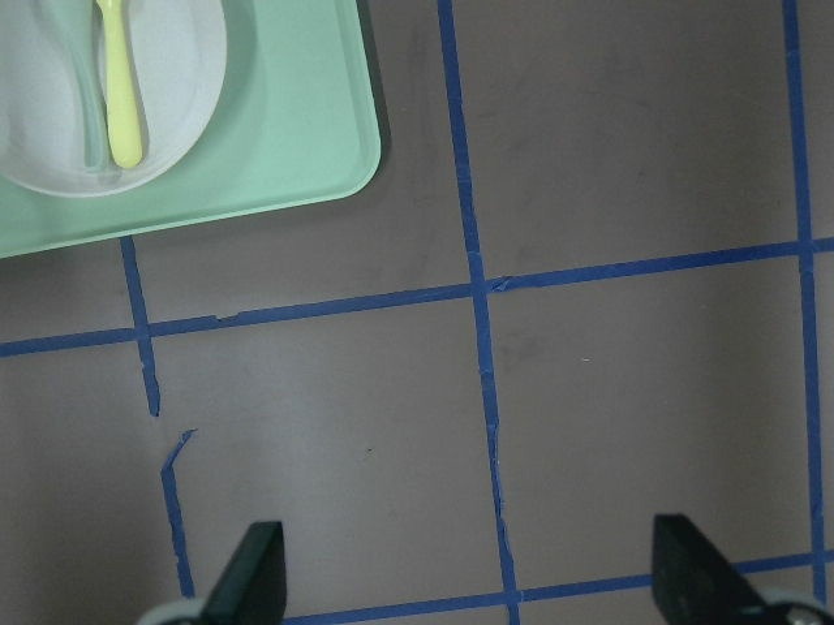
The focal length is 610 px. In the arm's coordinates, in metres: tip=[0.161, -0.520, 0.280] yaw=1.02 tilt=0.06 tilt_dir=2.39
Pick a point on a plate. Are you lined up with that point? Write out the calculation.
Plate: pixel (177, 35)
Going straight down, the gripper lands at: (435, 375)
Offset right in the picture: about -0.169 m
Offset up in the picture: about 0.237 m
Picture right, in the arm's axes = (cos(yaw), sin(yaw)) = (cos(1.02), sin(1.02)) = (0.523, 0.852)
Picture up, in the arm's axes = (-sin(yaw), cos(yaw)) = (-0.852, 0.523)
Move = offset right * picture right + offset up * picture up = -0.169 * (0.523, 0.852) + 0.237 * (-0.852, 0.523) = (-0.290, -0.020) m
New position = tip + move = (0.161, -0.520) + (-0.290, -0.020) = (-0.129, -0.540) m
Length of the move = sqrt((-0.290)^2 + (-0.020)^2) = 0.291 m
Lined up (within 0.02 m)? 0.291 >= 0.02, so no
